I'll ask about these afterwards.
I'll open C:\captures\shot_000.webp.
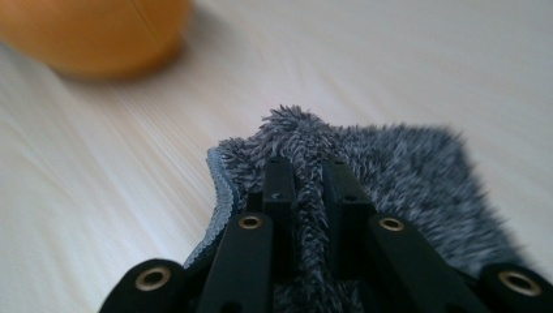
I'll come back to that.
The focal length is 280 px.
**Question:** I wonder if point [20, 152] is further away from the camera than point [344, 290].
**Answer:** Yep.

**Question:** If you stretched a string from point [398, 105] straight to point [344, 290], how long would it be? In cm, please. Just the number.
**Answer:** 13.3

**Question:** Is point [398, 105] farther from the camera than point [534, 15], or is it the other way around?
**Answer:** point [534, 15]

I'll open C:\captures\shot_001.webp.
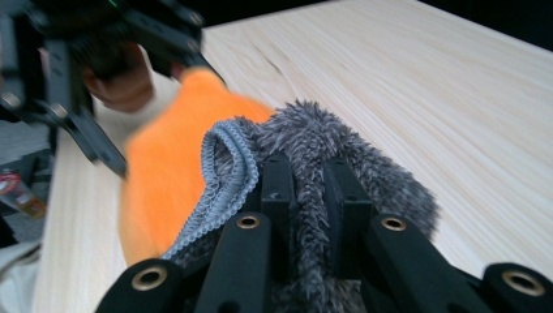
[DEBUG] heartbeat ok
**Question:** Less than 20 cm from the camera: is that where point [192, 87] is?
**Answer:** Yep.

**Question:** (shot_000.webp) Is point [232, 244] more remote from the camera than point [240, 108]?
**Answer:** Nope.

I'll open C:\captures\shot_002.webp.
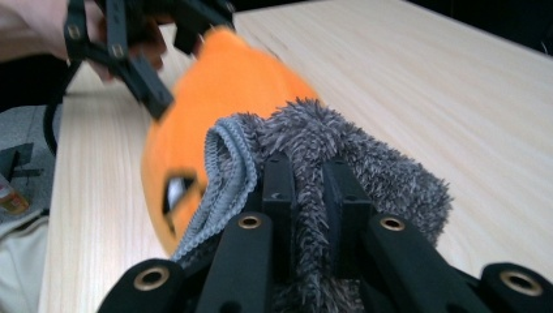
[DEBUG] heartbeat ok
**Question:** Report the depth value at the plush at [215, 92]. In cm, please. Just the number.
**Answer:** 14.6

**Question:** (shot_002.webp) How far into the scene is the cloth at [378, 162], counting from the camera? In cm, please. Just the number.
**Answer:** 9.6

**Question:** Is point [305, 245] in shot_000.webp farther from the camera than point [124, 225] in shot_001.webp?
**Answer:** Nope.

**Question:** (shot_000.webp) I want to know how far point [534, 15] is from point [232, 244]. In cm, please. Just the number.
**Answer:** 29.9

